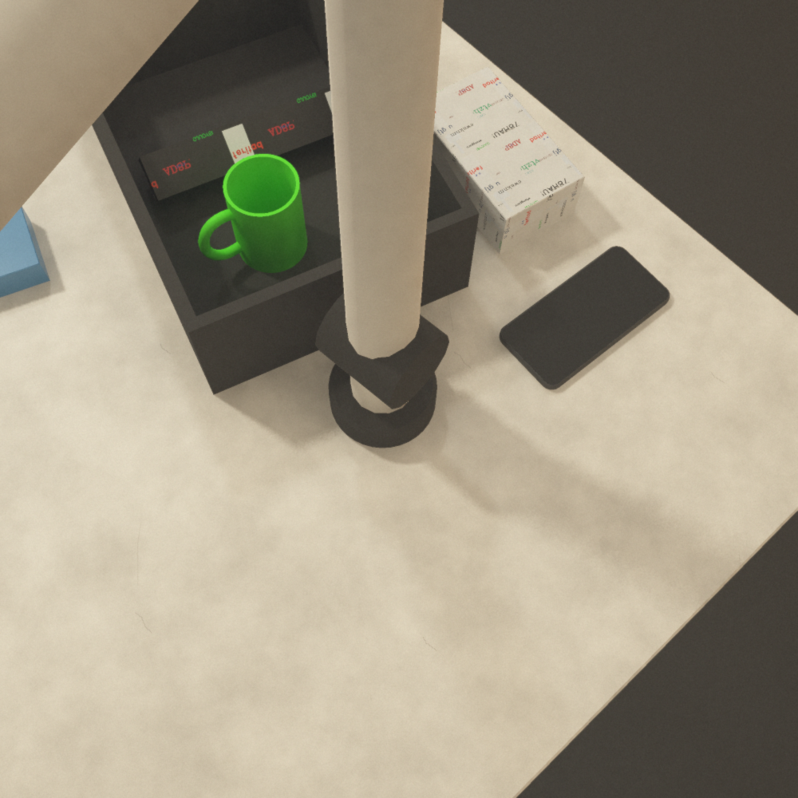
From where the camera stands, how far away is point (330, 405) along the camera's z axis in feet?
2.795

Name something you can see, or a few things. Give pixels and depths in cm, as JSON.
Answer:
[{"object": "box", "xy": [238, 144], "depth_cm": 92.5}, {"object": "phone", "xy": [583, 317], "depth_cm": 89.6}]

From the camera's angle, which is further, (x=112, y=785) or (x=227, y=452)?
(x=227, y=452)

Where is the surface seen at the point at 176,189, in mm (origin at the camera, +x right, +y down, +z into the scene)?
(-212, -200, 917)

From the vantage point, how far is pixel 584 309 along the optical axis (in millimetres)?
899

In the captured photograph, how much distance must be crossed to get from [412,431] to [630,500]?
0.647 feet

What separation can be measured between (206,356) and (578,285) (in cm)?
35.4

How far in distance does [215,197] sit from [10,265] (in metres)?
0.203

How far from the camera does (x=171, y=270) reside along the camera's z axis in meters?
0.782

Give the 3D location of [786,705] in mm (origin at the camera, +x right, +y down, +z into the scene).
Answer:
(668, 528, 1659)

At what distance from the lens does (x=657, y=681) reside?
167.3 centimetres

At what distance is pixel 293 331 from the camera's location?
2.741 ft

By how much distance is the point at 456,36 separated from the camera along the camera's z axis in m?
1.045

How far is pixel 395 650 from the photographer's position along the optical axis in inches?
30.63

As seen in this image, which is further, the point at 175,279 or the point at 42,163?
the point at 175,279

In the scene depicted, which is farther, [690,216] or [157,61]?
[690,216]

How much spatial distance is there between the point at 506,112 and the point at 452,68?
13.3cm

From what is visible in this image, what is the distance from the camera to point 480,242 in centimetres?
93.8
